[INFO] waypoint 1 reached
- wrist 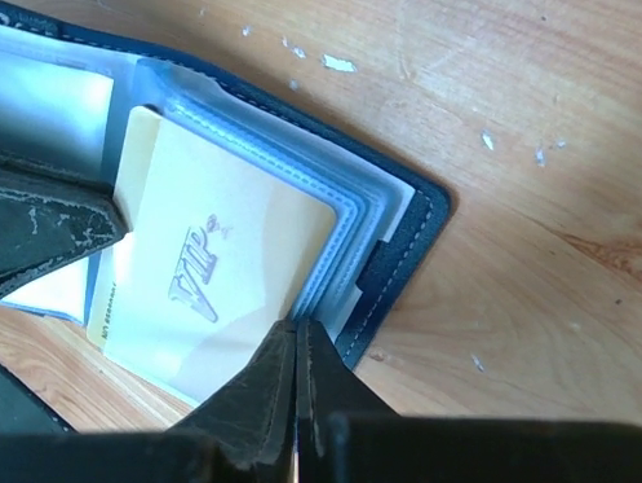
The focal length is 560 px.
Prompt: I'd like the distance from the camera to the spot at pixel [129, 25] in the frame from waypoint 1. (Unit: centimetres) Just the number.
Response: 15.7

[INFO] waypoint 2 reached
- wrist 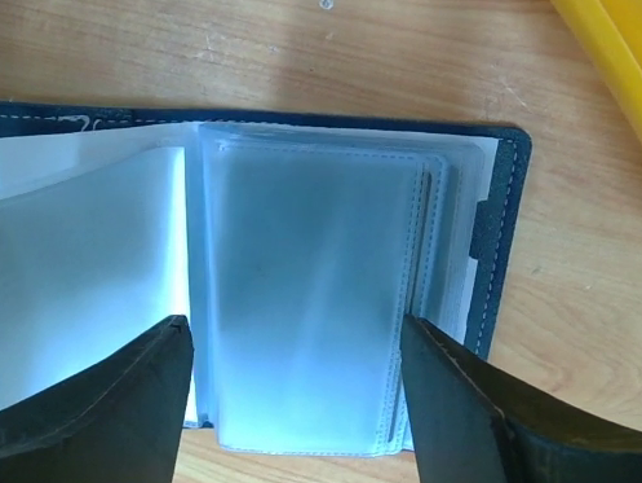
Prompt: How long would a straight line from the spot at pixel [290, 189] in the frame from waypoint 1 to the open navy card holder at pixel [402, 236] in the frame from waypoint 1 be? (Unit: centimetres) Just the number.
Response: 2.8

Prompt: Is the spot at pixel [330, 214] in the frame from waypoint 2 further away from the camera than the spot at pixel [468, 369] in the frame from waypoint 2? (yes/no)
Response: yes

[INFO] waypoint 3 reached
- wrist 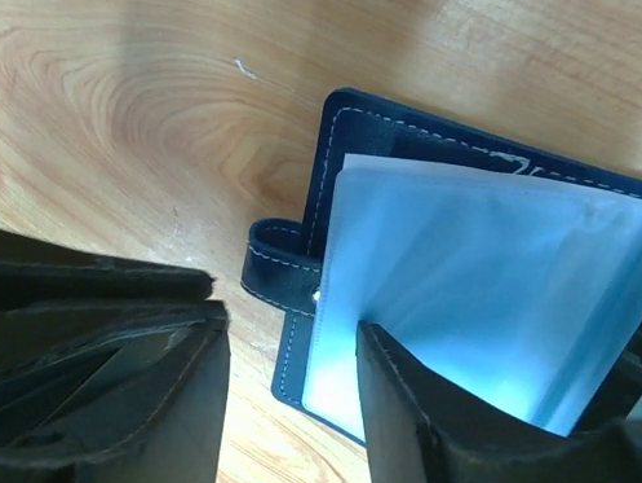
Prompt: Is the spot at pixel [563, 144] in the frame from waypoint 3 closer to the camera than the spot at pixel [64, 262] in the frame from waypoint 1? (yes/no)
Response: yes

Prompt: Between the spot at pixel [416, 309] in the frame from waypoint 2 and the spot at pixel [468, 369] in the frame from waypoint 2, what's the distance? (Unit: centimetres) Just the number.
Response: 5.1

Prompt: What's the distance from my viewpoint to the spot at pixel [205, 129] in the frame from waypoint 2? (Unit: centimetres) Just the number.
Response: 14.5

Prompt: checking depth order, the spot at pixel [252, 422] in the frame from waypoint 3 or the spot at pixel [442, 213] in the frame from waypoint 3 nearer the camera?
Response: spot at pixel [442, 213] in the frame from waypoint 3

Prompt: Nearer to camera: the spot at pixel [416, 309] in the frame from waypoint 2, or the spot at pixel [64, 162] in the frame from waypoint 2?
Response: spot at pixel [64, 162] in the frame from waypoint 2

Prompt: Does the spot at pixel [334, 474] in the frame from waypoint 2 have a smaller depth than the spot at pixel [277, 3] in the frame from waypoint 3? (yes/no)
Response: no

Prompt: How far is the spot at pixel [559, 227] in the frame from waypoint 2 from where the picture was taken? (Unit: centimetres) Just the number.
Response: 15.3

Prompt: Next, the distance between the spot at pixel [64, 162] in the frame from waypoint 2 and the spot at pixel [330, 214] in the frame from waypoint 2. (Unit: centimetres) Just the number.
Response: 6.7

